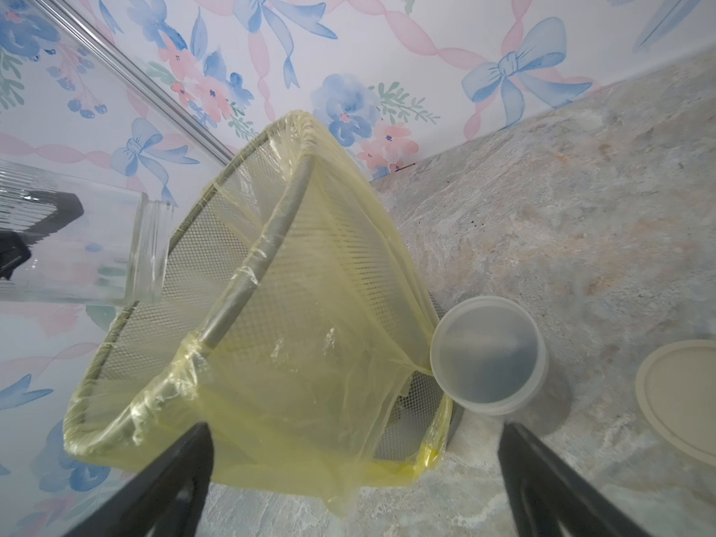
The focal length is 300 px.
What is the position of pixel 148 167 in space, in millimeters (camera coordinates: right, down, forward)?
(-494, -224, 719)

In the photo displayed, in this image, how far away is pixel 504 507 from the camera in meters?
0.254

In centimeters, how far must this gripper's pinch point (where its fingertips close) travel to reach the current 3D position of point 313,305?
7.8

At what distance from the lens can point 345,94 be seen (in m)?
0.582

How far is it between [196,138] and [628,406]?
3.067 ft

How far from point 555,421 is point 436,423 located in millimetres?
103

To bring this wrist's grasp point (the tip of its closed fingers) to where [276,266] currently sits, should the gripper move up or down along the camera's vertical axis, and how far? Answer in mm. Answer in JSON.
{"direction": "up", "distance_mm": 51}

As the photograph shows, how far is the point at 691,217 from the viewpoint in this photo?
270 mm

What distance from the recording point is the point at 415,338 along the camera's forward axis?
9.49 inches

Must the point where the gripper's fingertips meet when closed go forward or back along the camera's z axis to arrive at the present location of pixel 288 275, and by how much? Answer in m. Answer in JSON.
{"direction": "forward", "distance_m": 0.054}

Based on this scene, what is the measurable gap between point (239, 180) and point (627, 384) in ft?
1.330

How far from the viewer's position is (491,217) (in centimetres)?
42.2

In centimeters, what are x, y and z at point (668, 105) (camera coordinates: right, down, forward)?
(35.3, -17.2, 33.6)

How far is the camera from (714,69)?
0.323 metres

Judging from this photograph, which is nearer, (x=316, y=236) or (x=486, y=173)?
(x=316, y=236)

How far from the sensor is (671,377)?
219 millimetres

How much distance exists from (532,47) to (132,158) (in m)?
0.815

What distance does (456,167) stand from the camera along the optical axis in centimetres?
53.2

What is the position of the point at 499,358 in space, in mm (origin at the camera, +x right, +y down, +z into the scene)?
(106, 63, 223)

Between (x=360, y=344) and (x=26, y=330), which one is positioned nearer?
(x=360, y=344)

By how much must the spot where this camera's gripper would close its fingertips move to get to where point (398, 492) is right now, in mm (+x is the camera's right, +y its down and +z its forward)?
(41, 170, 220)

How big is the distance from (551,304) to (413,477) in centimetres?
21.5

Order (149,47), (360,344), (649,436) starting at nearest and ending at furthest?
1. (360,344)
2. (649,436)
3. (149,47)

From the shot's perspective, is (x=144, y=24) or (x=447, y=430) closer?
(x=447, y=430)

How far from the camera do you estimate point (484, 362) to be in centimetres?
22.9

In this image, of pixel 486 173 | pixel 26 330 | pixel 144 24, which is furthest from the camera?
pixel 144 24

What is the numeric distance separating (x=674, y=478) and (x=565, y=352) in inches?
3.98
